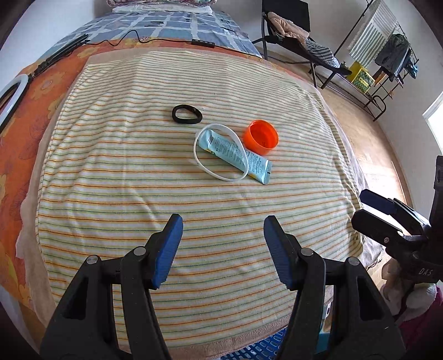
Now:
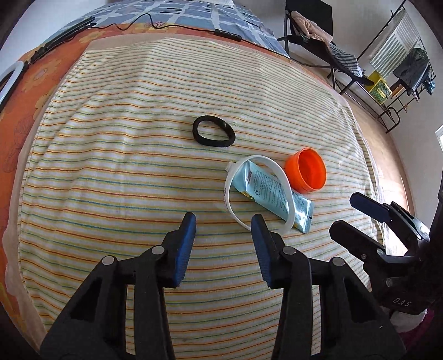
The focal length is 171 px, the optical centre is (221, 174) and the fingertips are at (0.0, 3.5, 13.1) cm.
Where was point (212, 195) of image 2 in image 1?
[187, 154]
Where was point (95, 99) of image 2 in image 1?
[101, 99]
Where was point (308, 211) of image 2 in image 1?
[266, 168]
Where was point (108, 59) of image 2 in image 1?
[107, 71]
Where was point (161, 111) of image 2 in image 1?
[150, 104]
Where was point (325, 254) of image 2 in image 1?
[288, 204]
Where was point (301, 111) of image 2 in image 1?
[262, 97]
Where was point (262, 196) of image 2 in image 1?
[221, 152]
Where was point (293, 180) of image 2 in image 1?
[249, 144]
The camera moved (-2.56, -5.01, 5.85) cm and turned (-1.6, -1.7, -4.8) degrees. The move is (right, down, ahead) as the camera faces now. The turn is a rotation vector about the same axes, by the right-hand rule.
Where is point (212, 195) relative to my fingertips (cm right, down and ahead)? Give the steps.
In image 1: (187, 154)
Lens distortion: small
With the camera's turn undone = (187, 154) rotated by (1.6, 1.7, 4.8) degrees = (194, 147)
Shift in y = 147 - 195 = -48 px
Pixels from centre = 147 - 174 = -27 px
Depth = (focal length * move down - pixels from centre * move ahead) / shift = (171 * (-5.01) - (-27) * 5.85) / (-48) = (-856.71 - (-157.95)) / (-48) = -698.76 / (-48) = 14.6 cm
Right of the camera = (x - centre x) * depth / focal length = (212 - 221) * 14.6 / 171 = -0.8 cm
Down from the camera = (y - centre y) * depth / focal length = (195 - 174) * 14.6 / 171 = 1.8 cm
Offset = (right, down, depth) - fingertips = (-0.8, 1.8, 14.6) - (0.0, 3.5, 13.1) = (-0.8, -1.7, 1.5) cm
Would closing now pinch that exact spot? no
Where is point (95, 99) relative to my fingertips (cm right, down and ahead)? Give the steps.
In image 1: (101, 99)
Lens distortion: too large to triangulate
Depth by eye ≈ 13.7 cm
Right of the camera ≈ -14.1 cm
Down from the camera ≈ -8.4 cm
Offset = (right, down, depth) - fingertips = (-14.1, -8.4, 13.7) - (0.0, 3.5, 13.1) = (-14.1, -11.9, 0.6) cm
Would closing now pinch that exact spot? no
